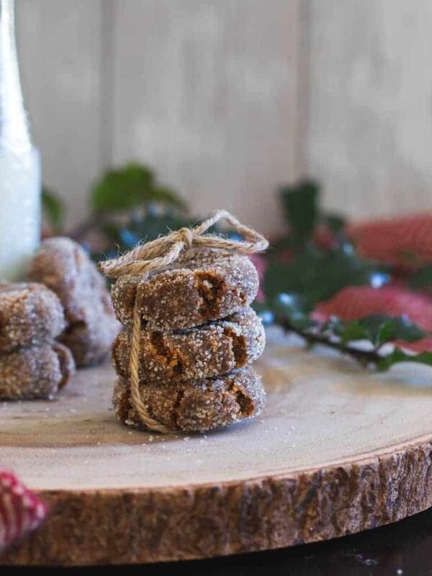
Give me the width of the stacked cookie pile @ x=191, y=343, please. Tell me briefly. In reality, the stacked cookie pile @ x=191, y=343 is 4.9 cm wide.
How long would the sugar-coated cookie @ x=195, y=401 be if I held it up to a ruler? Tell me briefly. Tip to tip, the sugar-coated cookie @ x=195, y=401 measures about 5.2 cm.
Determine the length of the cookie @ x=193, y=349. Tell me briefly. Along its longest axis, the cookie @ x=193, y=349 measures 5.3 cm.
